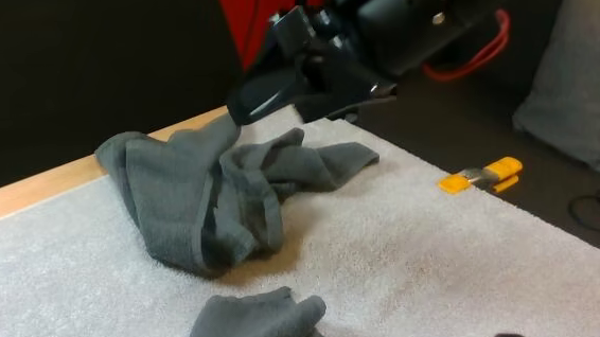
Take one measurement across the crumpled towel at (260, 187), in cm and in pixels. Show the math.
True size ~ 27.6 cm
Edges: (128, 212), (361, 169)
Size in pixels = sqrt((361 - 128)**2 + (212 - 169)**2) = 237 px
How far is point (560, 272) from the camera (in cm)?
64.6
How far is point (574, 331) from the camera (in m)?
0.583
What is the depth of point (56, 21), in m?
1.129
